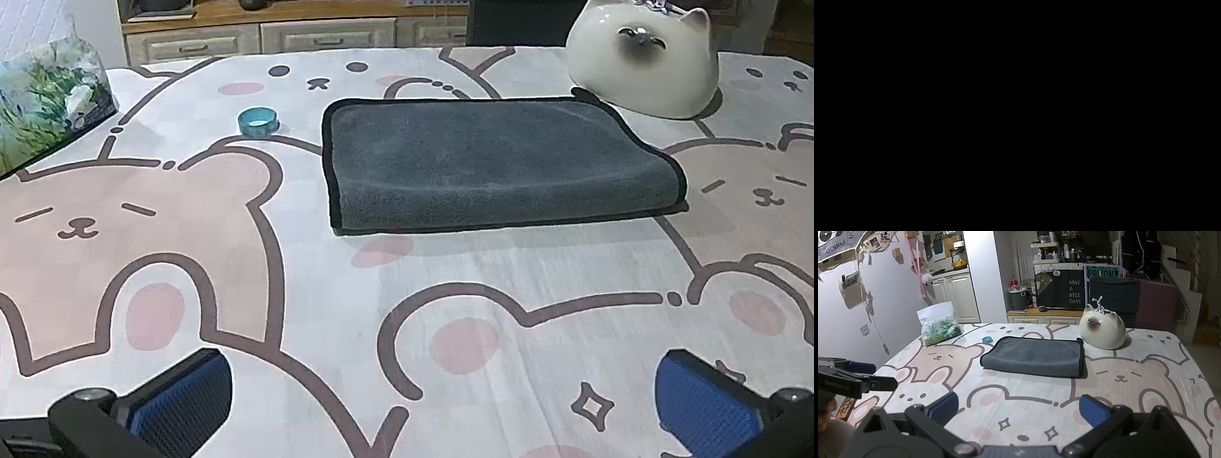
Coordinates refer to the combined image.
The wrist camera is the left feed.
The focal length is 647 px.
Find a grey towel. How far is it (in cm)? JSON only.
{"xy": [498, 163], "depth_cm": 56.0}
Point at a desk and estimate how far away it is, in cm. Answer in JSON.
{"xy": [360, 318], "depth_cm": 42.4}
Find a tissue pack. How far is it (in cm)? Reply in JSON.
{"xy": [18, 103], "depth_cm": 51.4}
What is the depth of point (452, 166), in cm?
55.1
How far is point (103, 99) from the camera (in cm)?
59.0
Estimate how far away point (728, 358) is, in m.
0.412
